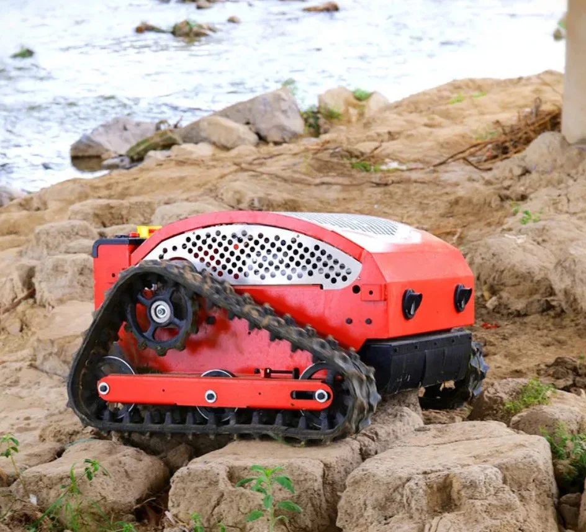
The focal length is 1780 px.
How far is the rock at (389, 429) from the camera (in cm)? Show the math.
Opposite edges: (355, 440), (418, 400)
Actual span ~ 29.2 cm
Span in the image = sqrt((418 - 355)**2 + (440 - 400)**2) = 75 px
Depth = focal length * actual span / span in the image = 1780 * 29.2 / 75 = 693.0 cm
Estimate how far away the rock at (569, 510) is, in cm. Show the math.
Opposite edges: (570, 493), (567, 530)
Actual span ~ 12.1 cm
Span in the image = sqrt((570 - 567)**2 + (530 - 493)**2) = 37 px
Depth = focal length * actual span / span in the image = 1780 * 12.1 / 37 = 582.1 cm
